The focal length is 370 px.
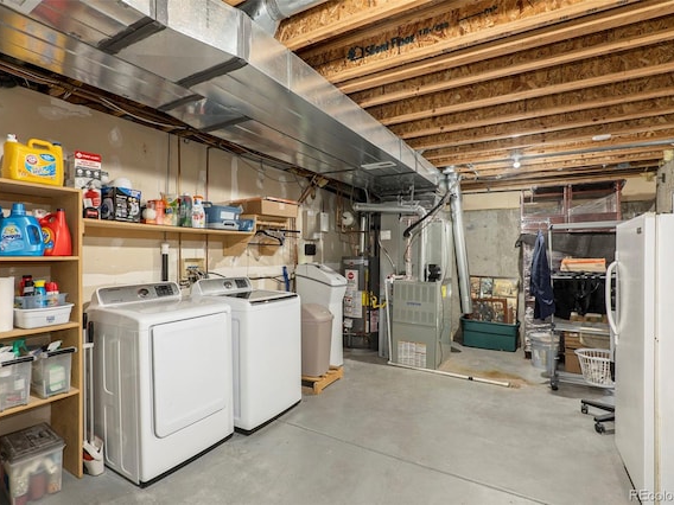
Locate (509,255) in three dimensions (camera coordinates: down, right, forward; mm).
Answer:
(49, 2858, 6155)

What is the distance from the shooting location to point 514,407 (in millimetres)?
3546

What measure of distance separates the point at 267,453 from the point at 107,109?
279cm

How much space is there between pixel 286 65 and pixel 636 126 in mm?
3432

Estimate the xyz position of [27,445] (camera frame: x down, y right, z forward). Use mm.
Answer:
(1138, -1825, 2104)

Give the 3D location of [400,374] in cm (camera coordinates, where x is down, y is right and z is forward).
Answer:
(148, 77, 446)

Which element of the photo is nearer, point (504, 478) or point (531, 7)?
point (531, 7)

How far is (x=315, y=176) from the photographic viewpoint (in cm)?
490

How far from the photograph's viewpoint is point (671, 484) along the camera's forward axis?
2.06m

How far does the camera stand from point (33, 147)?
2.11m

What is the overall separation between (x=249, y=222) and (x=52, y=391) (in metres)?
1.95

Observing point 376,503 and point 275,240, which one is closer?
point 376,503

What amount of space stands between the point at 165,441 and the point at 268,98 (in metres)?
2.28

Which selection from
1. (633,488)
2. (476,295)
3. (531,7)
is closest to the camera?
(531,7)

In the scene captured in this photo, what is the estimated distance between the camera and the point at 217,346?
2639 mm

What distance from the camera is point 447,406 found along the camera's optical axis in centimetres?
353

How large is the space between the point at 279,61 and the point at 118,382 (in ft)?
7.28

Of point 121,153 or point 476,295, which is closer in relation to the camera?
point 121,153

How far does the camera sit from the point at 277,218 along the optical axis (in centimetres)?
392

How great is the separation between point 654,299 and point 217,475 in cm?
284

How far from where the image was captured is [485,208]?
6.30m

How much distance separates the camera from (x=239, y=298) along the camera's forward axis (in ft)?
9.98

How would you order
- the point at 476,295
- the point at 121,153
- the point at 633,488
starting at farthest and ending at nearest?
the point at 476,295, the point at 121,153, the point at 633,488
